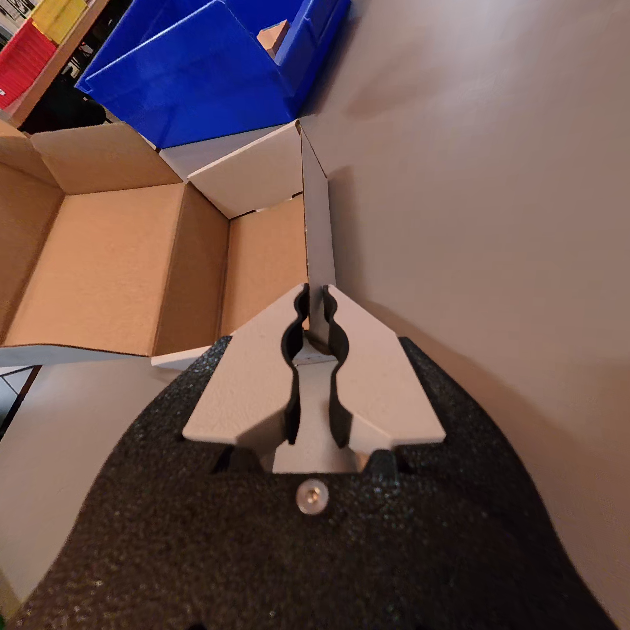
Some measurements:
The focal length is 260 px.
what is distance of pixel [587, 364] to the camera
Measure in cm.
11.5 centimeters from the camera.
How far into the scene is pixel [323, 223], counting from the camera, in cm?
The camera is 18.2 centimeters from pixel [323, 223].
Need depth of pixel [2, 297] from the camera. Measure in cm.
Close to 17.6 centimeters.
Camera-to-pixel [55, 404] range, in cm?
Somewhere near 29.1 centimeters.
Is pixel [385, 346] set back farther from the camera than pixel [489, 45]? Write 1 for yes and 0 for no.
0
Estimate depth: pixel [577, 514]. Measure in cm.
Depth: 10.2 centimeters.
